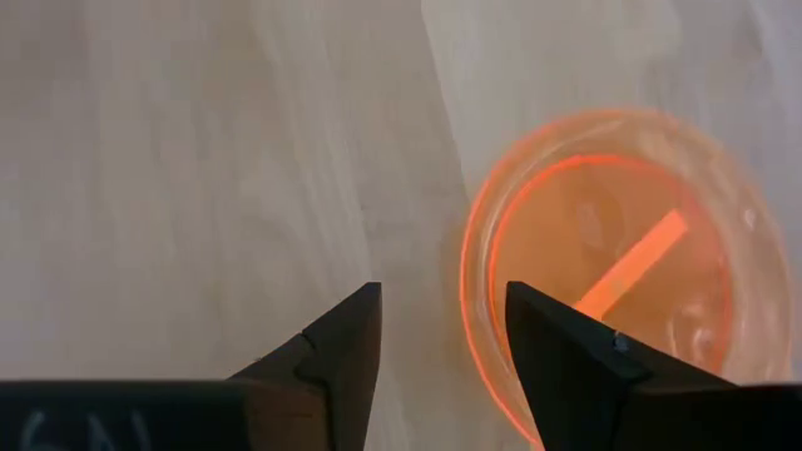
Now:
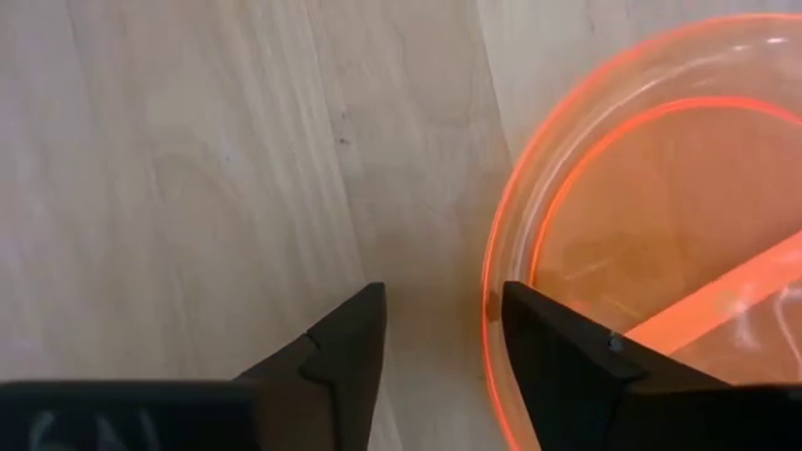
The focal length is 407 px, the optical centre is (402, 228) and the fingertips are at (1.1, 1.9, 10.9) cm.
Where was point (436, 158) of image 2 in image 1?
[422, 209]
